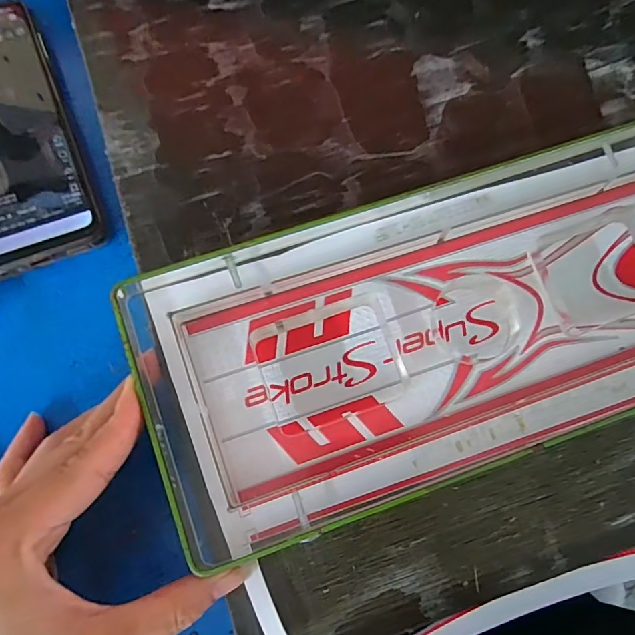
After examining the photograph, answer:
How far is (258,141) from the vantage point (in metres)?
0.276

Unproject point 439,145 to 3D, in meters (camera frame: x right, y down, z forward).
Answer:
(0.069, -0.093, 0.273)

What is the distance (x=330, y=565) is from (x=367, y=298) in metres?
0.129

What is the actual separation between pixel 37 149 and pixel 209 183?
0.101 meters

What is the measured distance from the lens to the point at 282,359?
231mm

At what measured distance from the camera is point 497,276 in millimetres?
236

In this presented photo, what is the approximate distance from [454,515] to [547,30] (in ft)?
0.950

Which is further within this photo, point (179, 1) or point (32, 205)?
point (179, 1)

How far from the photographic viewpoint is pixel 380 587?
0.196 metres

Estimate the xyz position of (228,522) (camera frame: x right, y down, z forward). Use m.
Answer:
(-0.039, 0.092, 0.199)

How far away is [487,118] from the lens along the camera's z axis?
0.916ft

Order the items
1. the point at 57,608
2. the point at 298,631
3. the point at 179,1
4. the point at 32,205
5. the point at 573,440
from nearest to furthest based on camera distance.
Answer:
the point at 57,608 < the point at 298,631 < the point at 573,440 < the point at 32,205 < the point at 179,1

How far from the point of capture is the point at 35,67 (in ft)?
1.015

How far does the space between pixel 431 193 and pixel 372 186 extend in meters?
0.041

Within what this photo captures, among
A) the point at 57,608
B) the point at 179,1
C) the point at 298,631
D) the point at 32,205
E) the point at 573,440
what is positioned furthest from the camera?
the point at 179,1

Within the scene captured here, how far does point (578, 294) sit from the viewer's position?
23.8 cm

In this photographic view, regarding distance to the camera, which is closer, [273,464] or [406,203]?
[273,464]

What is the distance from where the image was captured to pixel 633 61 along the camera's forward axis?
0.955 ft

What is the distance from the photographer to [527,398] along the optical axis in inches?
8.36

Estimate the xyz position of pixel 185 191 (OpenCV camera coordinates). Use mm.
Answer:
(-68, -64, 268)

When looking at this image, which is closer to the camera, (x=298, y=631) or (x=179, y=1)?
(x=298, y=631)

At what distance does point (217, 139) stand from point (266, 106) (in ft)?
0.110

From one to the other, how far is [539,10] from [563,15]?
0.014 meters
